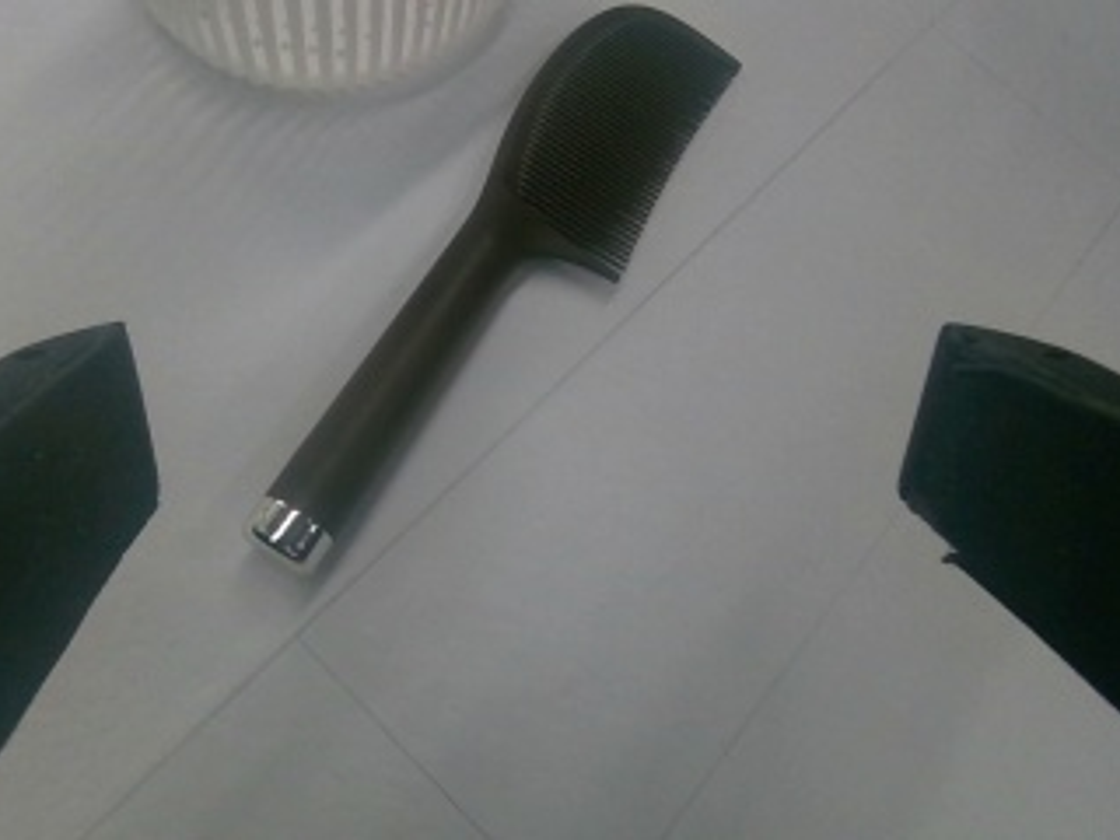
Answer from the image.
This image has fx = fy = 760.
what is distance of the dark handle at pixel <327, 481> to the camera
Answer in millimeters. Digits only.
172
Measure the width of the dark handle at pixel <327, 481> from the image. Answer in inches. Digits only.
0.7
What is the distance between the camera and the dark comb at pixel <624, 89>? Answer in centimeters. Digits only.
23.5
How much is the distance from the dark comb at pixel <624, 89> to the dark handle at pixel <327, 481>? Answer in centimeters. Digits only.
15.4
